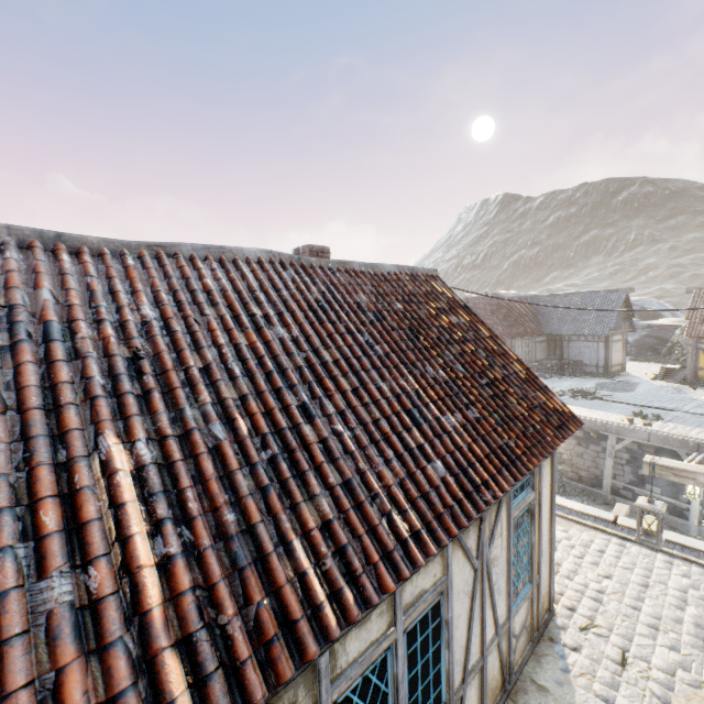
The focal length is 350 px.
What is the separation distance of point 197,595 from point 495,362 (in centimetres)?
561

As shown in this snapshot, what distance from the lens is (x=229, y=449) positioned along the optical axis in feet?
9.39

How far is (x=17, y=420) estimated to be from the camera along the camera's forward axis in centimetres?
237

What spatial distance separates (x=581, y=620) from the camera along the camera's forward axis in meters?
5.71

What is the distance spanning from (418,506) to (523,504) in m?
2.22

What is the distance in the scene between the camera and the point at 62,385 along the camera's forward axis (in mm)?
2600

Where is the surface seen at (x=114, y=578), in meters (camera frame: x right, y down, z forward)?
(-1.37, 1.30, 2.03)

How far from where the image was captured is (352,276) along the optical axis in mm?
6082

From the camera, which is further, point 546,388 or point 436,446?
point 546,388

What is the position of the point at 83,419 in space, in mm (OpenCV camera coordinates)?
(-1950, 491, 2553)

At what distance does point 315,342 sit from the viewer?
4.30 metres

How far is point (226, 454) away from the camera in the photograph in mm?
2828

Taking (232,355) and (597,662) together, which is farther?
(597,662)

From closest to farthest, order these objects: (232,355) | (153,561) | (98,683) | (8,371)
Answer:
(98,683), (153,561), (8,371), (232,355)

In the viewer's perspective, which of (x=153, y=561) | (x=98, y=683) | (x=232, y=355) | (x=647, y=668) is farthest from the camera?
(x=647, y=668)

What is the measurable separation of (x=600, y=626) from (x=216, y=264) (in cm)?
800

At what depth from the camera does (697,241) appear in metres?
79.3

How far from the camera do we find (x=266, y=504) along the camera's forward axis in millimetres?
2734

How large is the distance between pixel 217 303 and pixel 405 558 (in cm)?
321

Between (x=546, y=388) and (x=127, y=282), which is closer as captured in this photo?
(x=127, y=282)

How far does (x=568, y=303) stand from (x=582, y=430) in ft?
49.4

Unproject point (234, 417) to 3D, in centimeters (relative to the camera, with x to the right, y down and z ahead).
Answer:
(-103, 57, 309)

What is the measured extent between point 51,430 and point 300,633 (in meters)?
2.15
